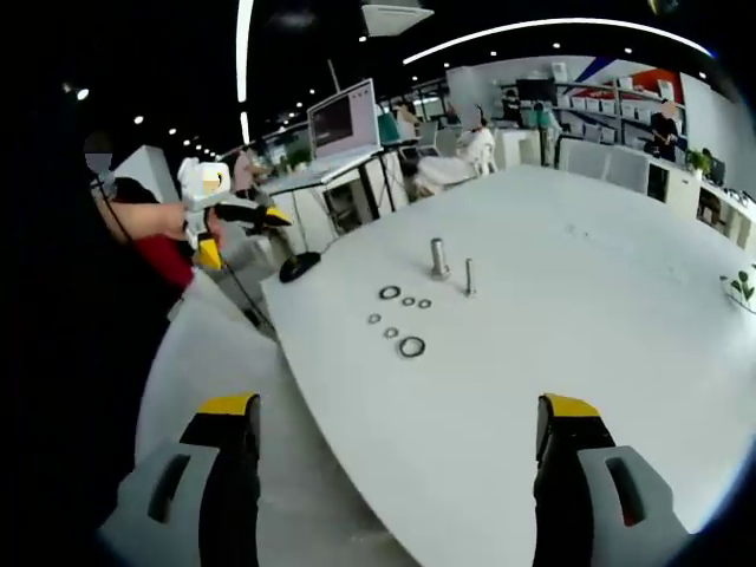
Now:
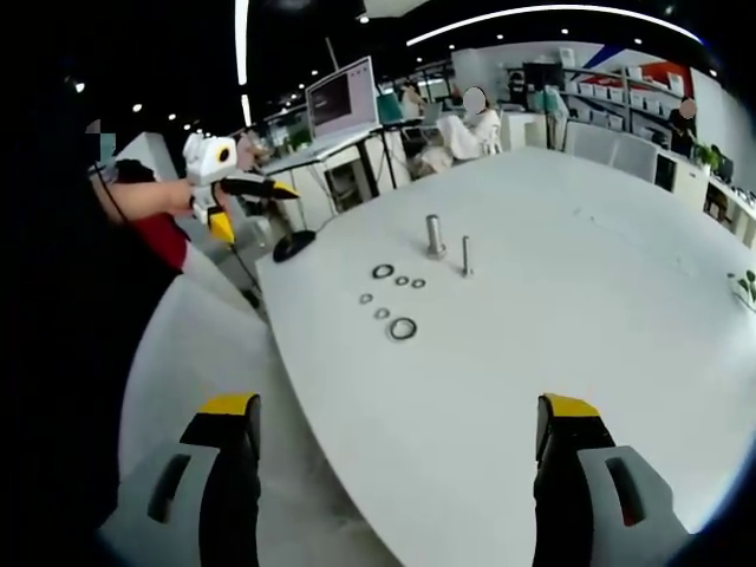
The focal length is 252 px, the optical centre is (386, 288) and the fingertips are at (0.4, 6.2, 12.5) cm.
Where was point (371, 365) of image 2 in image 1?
[382, 381]
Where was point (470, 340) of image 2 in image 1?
[475, 357]
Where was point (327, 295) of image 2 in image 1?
[336, 316]
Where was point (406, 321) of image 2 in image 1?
[415, 340]
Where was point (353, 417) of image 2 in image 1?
[366, 429]
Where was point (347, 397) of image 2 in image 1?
[360, 411]
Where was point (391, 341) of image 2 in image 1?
[400, 358]
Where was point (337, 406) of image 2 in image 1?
[349, 419]
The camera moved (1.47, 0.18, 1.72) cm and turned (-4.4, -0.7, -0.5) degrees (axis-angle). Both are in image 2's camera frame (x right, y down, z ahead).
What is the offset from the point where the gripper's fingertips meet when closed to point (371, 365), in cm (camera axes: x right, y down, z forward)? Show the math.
In image 1: (382, 381)
Lens distortion: too large to triangulate
Depth ≈ 26.1 cm
Right of the camera ≈ -1.6 cm
Down from the camera ≈ 8.3 cm
Offset = (right, down, depth) − fingertips = (-1.6, 8.3, 26.1) − (0.4, 6.2, 12.5) = (-2.0, 2.1, 13.6) cm
Between the fingers? no
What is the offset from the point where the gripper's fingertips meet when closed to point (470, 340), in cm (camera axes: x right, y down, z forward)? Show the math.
In image 1: (475, 357)
Lens distortion: small
With the camera's turn undone = (475, 357) rotated by (4.4, 0.7, 0.5) degrees = (476, 338)
Disparity in x = 476 − 470 = 6 px, too small to triangulate
Depth ≈ 25.3 cm
Right of the camera ≈ 8.9 cm
Down from the camera ≈ 5.5 cm
Offset = (right, down, depth) − fingertips = (8.9, 5.5, 25.3) − (0.4, 6.2, 12.5) = (8.5, -0.7, 12.8) cm
Between the fingers? no
